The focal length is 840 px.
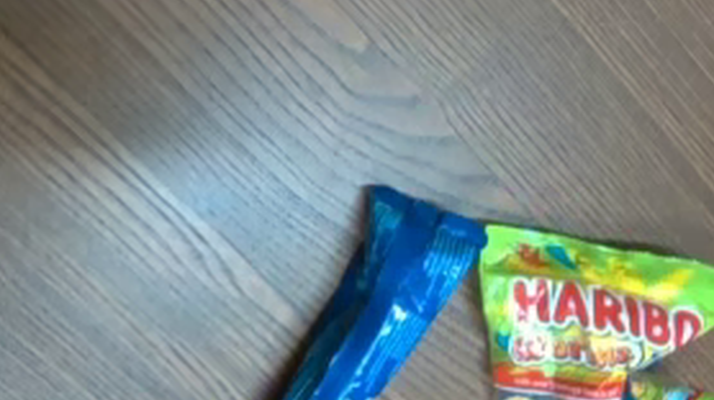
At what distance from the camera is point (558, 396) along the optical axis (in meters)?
0.412

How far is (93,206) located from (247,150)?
0.078 m

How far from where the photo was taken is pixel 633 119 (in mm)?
470

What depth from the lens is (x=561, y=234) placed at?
1.531 feet

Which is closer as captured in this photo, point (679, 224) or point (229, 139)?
point (229, 139)

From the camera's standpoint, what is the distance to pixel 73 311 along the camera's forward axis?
1.301 ft

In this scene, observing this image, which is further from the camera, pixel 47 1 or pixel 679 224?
pixel 679 224

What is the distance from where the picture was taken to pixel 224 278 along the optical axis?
41.5 centimetres

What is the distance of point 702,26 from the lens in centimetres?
47.5

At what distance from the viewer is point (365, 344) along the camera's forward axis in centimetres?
40.1

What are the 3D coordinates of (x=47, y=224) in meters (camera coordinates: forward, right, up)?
(0.387, -0.145, -0.011)

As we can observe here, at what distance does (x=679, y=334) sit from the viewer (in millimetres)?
419

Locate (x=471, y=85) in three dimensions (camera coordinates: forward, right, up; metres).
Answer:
(0.439, 0.060, 0.061)

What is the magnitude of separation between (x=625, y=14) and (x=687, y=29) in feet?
0.136

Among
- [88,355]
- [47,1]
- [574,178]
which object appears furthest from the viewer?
[574,178]

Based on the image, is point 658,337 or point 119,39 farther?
point 658,337

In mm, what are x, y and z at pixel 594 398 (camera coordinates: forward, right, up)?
(408, 114, -95)

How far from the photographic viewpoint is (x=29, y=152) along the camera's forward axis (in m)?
0.381

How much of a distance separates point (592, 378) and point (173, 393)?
20.4cm

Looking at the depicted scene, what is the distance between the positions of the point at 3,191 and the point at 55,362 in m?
0.086

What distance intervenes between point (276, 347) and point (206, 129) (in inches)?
4.58

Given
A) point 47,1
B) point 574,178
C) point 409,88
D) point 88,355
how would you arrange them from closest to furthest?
1. point 47,1
2. point 88,355
3. point 409,88
4. point 574,178

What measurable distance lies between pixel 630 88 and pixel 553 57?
5.2cm
